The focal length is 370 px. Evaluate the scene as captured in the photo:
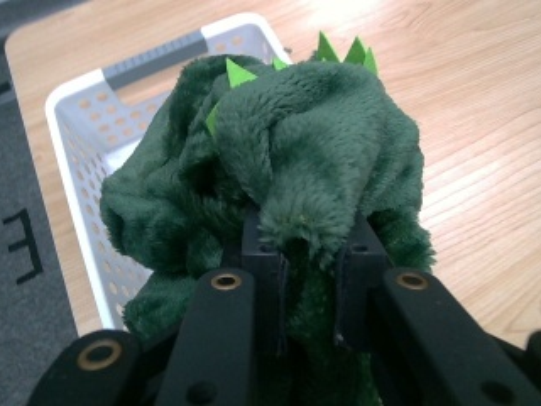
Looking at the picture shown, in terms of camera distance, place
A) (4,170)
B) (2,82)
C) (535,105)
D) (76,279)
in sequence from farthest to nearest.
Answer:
(2,82)
(4,170)
(535,105)
(76,279)

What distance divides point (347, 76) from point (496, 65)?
1.067ft

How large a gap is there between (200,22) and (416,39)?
217 mm

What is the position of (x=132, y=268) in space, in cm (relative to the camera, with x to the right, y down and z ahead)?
(-10.0, 4.7, 26.4)

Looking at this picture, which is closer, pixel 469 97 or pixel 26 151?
pixel 469 97

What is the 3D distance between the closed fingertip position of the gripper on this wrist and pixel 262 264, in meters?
0.04

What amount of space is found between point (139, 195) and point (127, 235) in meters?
0.02

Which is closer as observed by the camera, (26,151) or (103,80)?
(103,80)

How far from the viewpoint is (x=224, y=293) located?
0.07 metres

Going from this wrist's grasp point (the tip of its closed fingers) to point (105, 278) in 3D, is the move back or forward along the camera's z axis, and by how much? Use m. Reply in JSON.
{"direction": "forward", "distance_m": 0.103}

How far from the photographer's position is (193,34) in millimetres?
274

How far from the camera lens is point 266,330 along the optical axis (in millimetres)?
82

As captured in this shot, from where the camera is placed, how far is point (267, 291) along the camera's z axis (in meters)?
0.08

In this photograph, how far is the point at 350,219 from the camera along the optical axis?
0.272 ft

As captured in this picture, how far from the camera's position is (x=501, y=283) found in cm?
27.1

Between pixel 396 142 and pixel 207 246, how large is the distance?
0.07 meters

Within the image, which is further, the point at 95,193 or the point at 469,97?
the point at 469,97

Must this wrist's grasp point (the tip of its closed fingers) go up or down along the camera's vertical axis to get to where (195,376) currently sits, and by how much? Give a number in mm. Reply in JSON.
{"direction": "down", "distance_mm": 16}

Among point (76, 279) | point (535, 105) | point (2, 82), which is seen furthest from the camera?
point (2, 82)

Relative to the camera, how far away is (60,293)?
2.892 ft

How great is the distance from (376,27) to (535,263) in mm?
252

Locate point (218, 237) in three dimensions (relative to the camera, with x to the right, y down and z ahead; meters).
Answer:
(-0.018, 0.012, 0.125)

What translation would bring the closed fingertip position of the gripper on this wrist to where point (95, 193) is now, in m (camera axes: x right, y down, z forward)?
(-0.133, -0.014, 0.147)

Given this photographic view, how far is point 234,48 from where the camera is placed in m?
0.29

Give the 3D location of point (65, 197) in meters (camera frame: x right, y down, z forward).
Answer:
(-0.177, -0.005, 0.310)

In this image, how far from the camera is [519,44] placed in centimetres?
34.9
